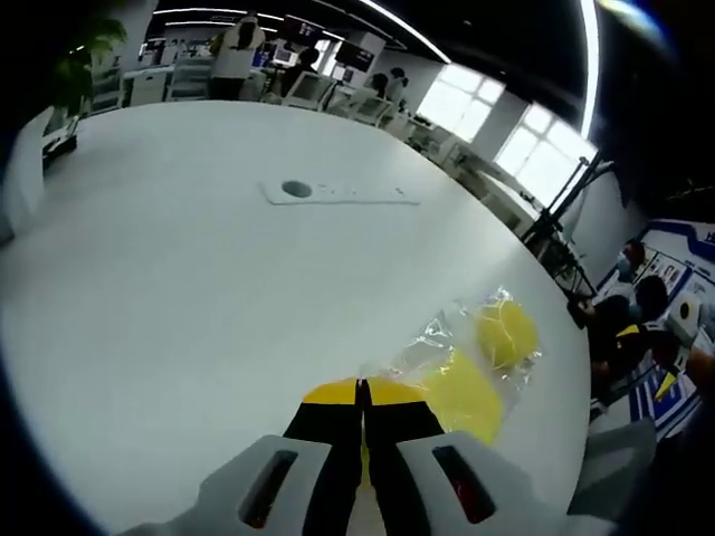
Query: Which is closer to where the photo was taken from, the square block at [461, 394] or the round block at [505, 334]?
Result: square block
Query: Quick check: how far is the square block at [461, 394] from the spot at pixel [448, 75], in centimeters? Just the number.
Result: 611.9
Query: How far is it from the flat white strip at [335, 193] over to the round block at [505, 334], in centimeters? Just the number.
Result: 28.0
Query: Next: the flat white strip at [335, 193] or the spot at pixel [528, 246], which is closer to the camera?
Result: flat white strip at [335, 193]
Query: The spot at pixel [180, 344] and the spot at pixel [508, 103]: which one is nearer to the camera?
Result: spot at pixel [180, 344]
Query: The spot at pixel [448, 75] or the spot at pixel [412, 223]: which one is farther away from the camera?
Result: spot at pixel [448, 75]
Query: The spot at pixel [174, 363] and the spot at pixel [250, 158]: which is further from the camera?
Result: spot at pixel [250, 158]
